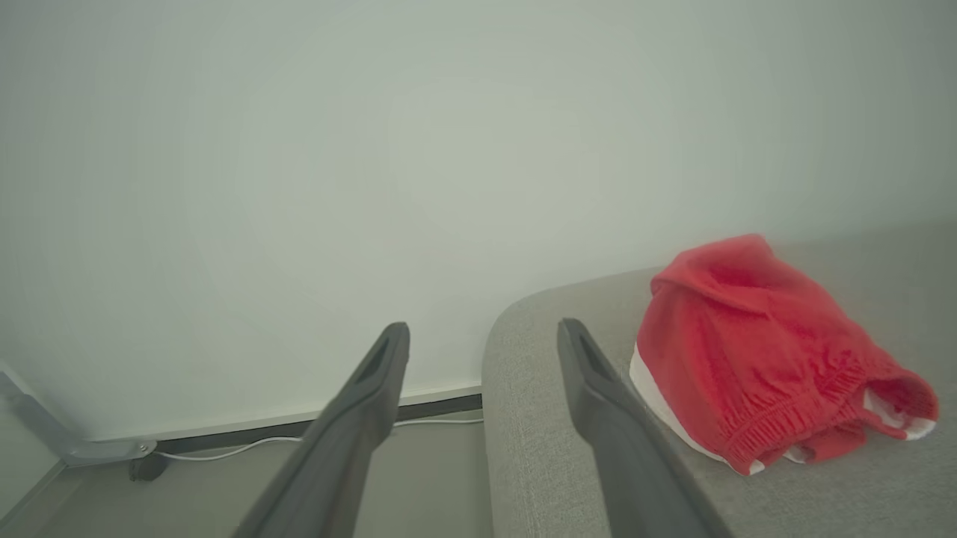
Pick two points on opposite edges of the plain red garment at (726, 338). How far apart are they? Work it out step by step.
Physical size ≈ 15.9 cm
Opposite edges: (657, 275), (848, 450)
Apparent size = √((848 - 657)² + (450 - 275)²) = 259 px
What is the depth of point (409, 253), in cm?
63.6
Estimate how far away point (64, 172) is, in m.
0.532
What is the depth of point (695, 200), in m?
0.613
